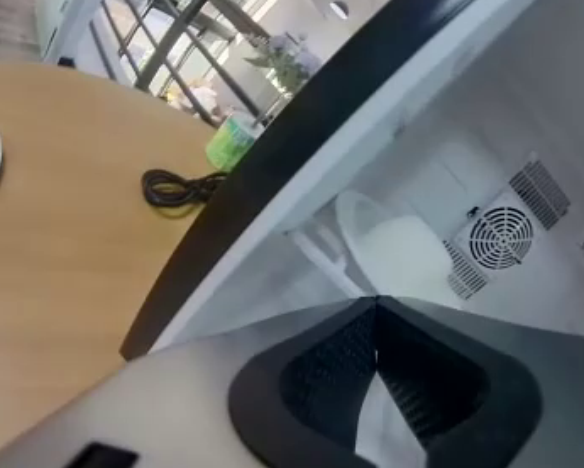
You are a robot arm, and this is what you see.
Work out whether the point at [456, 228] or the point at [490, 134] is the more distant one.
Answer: the point at [456, 228]
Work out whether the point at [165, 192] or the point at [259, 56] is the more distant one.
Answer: the point at [259, 56]
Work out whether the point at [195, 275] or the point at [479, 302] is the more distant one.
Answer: the point at [479, 302]
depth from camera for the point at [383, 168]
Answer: 26.8 centimeters
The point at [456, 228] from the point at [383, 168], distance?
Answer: 11.4 centimeters
